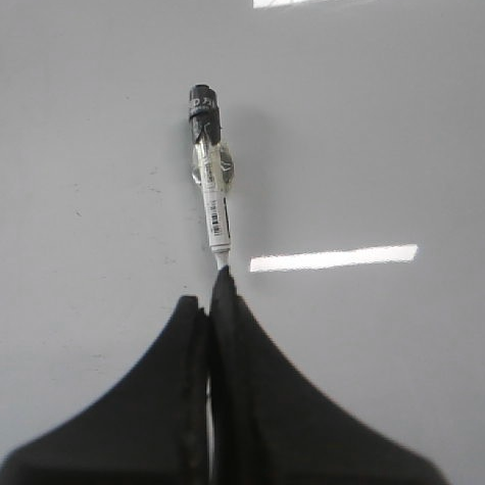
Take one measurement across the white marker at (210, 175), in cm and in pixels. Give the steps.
True size: about 2.9 cm
Opposite edges: (192, 177), (233, 174)
Size in pixels = sqrt((233 - 192)^2 + (177 - 174)^2) = 41 px
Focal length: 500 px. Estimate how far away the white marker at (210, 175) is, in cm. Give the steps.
Depth = focal length * true size / size in pixels = 500 * 2.9 / 41 = 35.4 cm
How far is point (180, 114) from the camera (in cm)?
37.3
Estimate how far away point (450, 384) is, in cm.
34.0
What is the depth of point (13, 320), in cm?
34.5
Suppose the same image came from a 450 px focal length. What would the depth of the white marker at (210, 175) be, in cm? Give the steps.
Depth = focal length * true size / size in pixels = 450 * 2.9 / 41 = 31.8 cm
